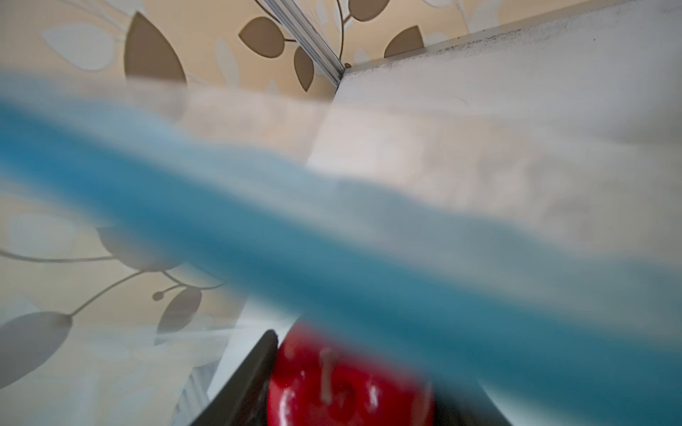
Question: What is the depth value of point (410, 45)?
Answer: 46.9 centimeters

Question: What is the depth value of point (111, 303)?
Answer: 40.2 centimeters

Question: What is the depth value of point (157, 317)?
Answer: 45.3 centimeters

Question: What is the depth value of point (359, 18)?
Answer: 46.4 centimeters

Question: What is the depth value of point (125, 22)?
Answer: 35.6 centimeters

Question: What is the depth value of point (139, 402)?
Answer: 45.8 centimeters

